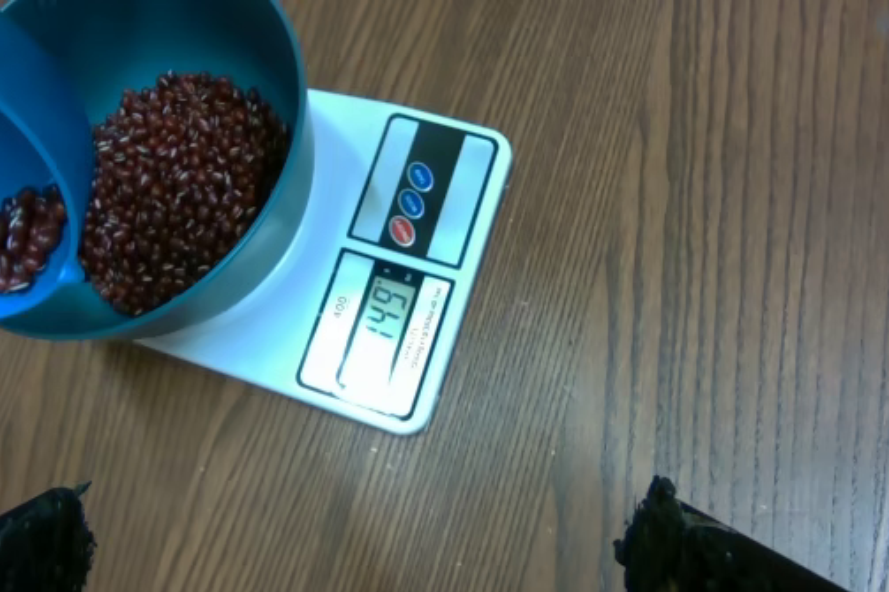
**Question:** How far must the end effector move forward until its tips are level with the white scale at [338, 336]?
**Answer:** about 16.5 centimetres

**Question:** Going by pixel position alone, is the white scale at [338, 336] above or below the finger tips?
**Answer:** above

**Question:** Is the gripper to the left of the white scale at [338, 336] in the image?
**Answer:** no

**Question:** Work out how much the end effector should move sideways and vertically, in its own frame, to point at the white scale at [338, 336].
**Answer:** 1.4 centimetres left; 5.2 centimetres down

